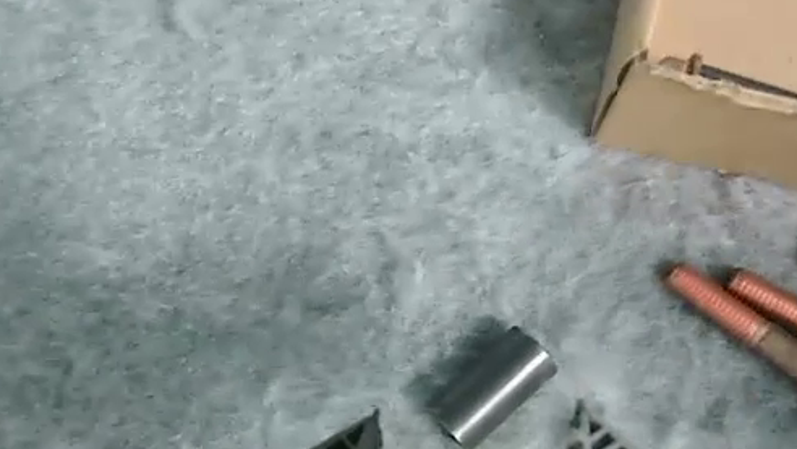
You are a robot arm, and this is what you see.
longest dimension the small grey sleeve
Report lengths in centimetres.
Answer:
3.4 cm.
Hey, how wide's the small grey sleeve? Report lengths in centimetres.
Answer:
1.6 cm.
